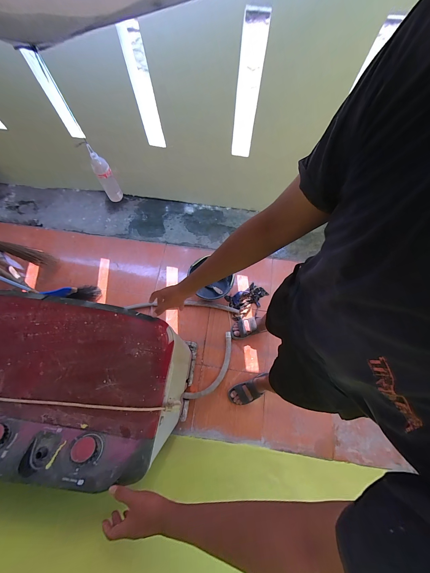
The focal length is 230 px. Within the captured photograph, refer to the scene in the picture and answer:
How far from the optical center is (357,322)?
0.818 ft

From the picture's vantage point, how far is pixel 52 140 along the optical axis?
1440 mm

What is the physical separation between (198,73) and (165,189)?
0.758 meters

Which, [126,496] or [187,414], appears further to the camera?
[187,414]

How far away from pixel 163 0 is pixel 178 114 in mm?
569

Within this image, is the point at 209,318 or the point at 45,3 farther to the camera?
the point at 209,318

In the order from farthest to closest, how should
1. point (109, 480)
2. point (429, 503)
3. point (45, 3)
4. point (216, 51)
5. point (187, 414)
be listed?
point (187, 414) → point (216, 51) → point (45, 3) → point (109, 480) → point (429, 503)

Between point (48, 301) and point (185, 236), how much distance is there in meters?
1.130

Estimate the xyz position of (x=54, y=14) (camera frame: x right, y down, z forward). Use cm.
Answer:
(-42.1, -71.4, 60.7)

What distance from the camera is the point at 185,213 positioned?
1.759 metres

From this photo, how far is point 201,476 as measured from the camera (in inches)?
34.20

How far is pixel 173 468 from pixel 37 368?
66.0cm

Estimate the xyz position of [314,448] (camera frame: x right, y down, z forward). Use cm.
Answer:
(52.8, 85.3, 122.2)

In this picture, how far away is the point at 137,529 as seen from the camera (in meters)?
0.427

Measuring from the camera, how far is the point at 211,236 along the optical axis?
5.521 ft

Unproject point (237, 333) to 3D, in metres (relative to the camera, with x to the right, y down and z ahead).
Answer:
(0.141, 0.294, 1.438)

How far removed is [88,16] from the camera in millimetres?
622

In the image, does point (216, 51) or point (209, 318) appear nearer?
point (216, 51)

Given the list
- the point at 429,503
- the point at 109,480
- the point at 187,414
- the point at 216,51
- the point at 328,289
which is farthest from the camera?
the point at 187,414

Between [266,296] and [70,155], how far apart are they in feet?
5.355

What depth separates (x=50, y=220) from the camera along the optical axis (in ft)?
5.489

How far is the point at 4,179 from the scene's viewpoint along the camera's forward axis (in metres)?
1.669

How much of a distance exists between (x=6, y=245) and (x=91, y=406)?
48.30 inches
